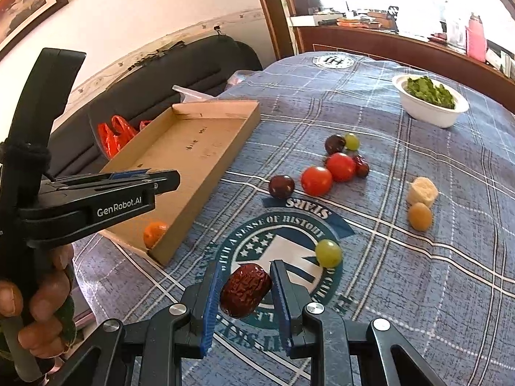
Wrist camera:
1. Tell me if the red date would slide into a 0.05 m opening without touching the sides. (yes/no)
yes
